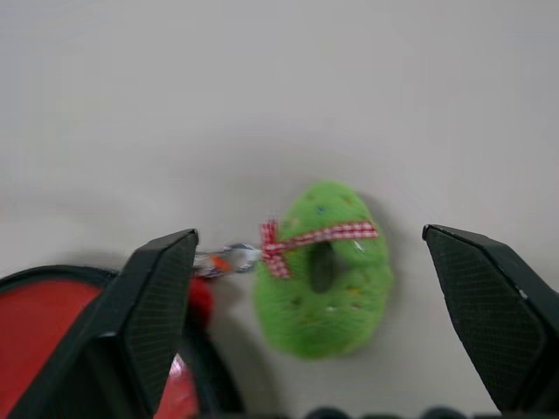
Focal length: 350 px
Depth comparison of the spot at <490, 245> and the spot at <300, 326>: the farther is the spot at <300, 326>.
Depth comparison of the spot at <20, 277> and the green pom-pom charm at <328, 296>: the farther is the spot at <20, 277>.
Depth comparison of the spot at <354, 186> and the spot at <365, 275>: the farther is the spot at <354, 186>.
A straight line from the spot at <280, 319> to the green pom-pom charm at <328, 296> would be 2 centimeters long.
The distance of the spot at <354, 186> from the spot at <300, 326> is about 8 centimeters.
The depth of the spot at <280, 319> is 14 centimeters.
